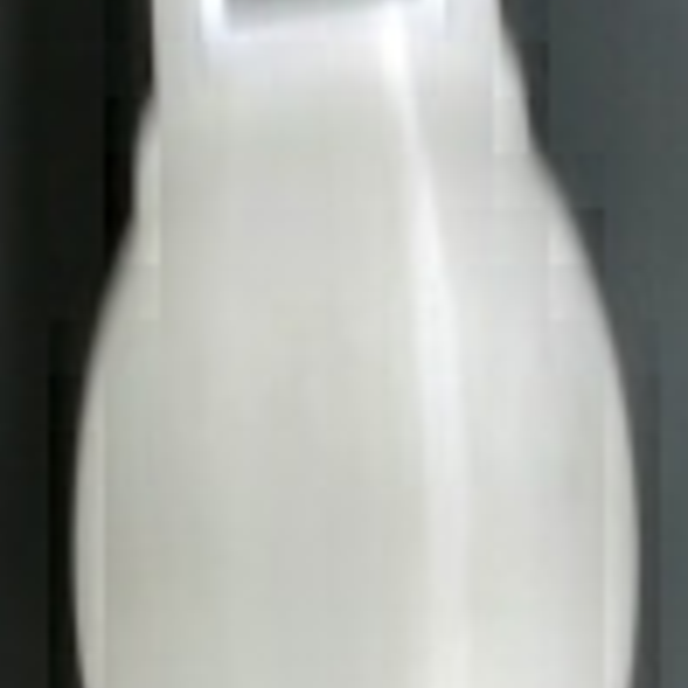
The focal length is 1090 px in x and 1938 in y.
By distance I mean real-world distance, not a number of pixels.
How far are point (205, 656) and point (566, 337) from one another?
3.9 centimetres

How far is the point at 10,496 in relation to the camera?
148 mm

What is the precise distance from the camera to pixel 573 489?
10.5 centimetres

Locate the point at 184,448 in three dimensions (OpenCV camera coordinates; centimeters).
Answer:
(-1.5, 0.5, 10.1)

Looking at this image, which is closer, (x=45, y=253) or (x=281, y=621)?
(x=281, y=621)

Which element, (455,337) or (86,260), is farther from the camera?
(86,260)

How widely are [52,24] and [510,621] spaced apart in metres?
0.088

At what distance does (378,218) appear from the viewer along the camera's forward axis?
0.342 feet

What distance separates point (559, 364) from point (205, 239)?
35 mm

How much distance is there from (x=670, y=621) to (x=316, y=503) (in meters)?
0.077

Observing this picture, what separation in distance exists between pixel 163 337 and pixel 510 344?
0.108 feet

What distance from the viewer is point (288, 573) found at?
0.327 feet

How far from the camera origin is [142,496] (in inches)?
4.04

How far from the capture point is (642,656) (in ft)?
0.515

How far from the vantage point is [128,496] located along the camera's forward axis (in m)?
0.103

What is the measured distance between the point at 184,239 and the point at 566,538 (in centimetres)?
4.0

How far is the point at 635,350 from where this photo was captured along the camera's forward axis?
0.529 feet

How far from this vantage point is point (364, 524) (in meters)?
0.100

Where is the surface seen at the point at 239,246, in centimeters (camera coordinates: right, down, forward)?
(-1.0, -0.5, 10.4)

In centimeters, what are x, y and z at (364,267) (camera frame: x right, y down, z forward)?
(0.2, -0.4, 10.3)

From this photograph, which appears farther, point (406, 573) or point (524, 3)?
point (524, 3)
